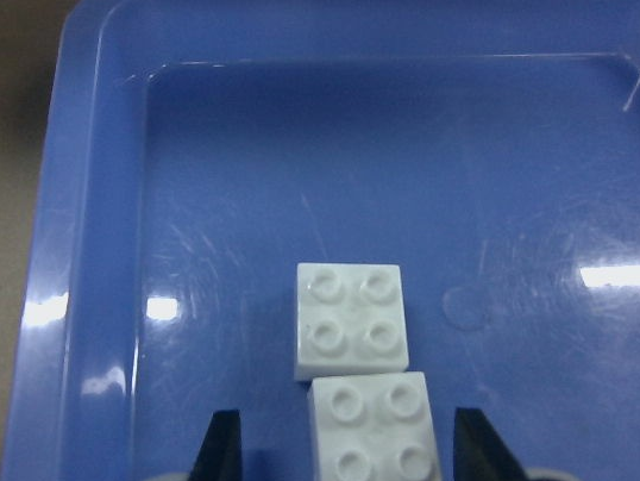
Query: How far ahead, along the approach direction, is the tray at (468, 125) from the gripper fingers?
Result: About 7.8cm
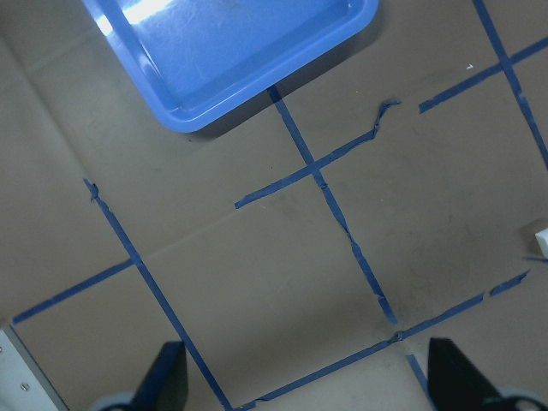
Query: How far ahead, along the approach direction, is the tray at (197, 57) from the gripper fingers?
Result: About 30.3cm
